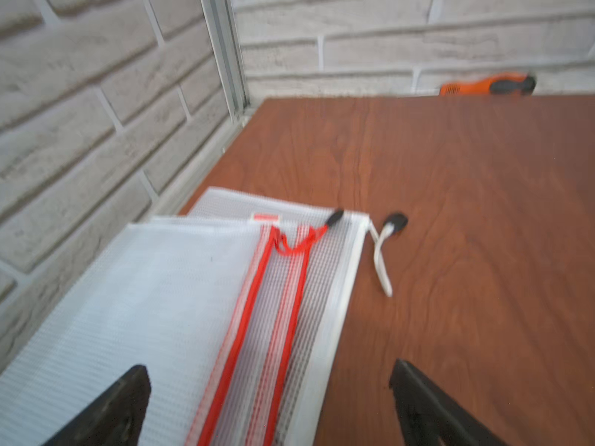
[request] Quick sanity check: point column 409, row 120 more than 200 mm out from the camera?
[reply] Yes
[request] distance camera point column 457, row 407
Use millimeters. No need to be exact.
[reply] 73 mm, roughly.
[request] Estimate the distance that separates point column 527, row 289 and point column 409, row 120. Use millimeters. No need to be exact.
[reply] They're about 224 mm apart.
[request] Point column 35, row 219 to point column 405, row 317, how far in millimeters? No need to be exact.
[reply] Somewhere around 307 mm.
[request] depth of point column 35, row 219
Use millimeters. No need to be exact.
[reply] I'd estimate 198 mm.
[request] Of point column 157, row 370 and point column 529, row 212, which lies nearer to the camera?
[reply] Point column 157, row 370 is in front.
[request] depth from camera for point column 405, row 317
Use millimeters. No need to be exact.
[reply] I'd say 169 mm.
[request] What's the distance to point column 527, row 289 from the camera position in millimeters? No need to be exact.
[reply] Roughly 178 mm from the viewpoint.
